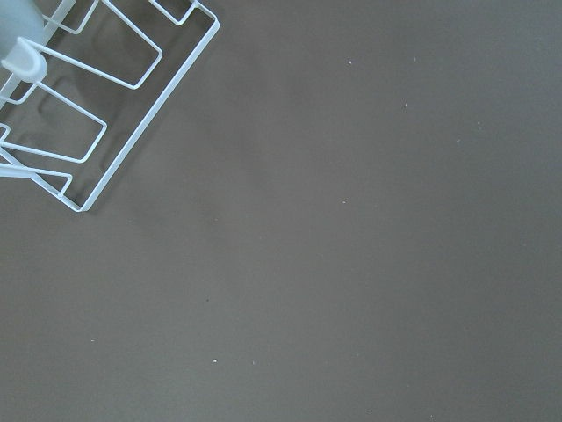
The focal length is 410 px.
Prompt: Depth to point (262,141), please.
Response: 40 centimeters.

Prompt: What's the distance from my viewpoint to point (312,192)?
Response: 40 centimeters.

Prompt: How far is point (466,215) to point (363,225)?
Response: 10 centimeters.

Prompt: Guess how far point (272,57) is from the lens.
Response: 39 centimeters.

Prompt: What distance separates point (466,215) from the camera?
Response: 39 centimeters.

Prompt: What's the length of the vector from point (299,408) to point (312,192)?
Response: 22 centimeters.

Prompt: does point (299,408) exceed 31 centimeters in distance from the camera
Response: Yes.

